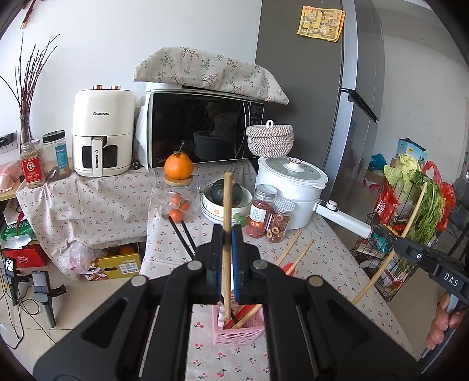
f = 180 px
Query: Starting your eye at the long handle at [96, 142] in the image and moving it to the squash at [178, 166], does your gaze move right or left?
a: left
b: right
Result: b
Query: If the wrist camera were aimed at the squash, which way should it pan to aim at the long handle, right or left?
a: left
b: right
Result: a
